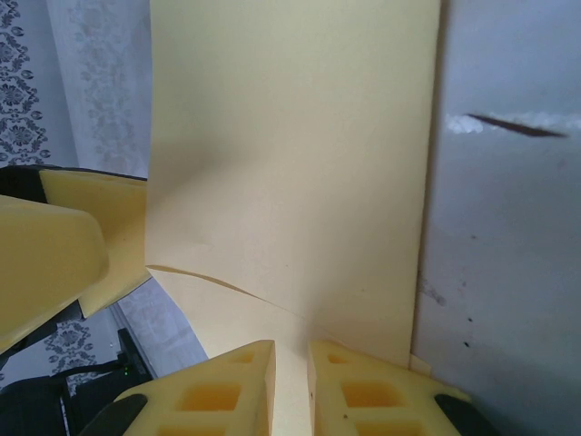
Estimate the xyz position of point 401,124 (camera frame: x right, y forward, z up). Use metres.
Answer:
(0.020, 0.064, 0.017)

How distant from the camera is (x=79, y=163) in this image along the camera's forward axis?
0.523m

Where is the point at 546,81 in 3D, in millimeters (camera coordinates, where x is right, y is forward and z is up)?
(33, 46, 18)

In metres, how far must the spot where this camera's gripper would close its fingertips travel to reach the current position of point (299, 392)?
0.018

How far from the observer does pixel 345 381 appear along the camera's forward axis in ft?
0.227

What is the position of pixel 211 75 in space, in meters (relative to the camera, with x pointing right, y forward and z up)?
(-0.024, 0.106, 0.044)

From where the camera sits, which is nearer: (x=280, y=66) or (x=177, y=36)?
(x=280, y=66)

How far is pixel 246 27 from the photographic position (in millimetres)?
92

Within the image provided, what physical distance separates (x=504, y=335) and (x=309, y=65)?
0.064 meters

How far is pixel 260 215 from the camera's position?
0.101 metres

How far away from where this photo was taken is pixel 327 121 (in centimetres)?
7.7

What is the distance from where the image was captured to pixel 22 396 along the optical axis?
31.9cm

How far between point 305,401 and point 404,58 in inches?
3.58

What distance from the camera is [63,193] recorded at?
0.116 m

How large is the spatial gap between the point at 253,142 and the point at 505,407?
0.080 metres

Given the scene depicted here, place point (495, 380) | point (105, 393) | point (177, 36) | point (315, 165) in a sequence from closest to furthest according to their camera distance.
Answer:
point (495, 380)
point (315, 165)
point (177, 36)
point (105, 393)

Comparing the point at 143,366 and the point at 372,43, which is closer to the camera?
the point at 372,43

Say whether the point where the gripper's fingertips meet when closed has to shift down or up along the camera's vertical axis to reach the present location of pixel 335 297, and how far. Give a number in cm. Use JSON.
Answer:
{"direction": "up", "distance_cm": 1.7}

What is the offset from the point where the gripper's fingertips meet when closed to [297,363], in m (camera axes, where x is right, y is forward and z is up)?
(0.001, 0.008, -0.005)

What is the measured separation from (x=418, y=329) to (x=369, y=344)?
14mm

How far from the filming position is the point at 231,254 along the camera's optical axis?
0.114 meters

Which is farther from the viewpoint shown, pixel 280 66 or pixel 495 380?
pixel 280 66

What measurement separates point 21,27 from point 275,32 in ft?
1.960

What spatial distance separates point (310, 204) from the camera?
0.281ft

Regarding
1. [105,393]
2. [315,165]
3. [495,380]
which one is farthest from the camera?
[105,393]

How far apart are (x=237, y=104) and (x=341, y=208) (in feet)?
0.147

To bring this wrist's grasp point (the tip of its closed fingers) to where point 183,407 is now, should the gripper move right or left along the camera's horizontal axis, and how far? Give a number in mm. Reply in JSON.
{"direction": "left", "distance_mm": 20}
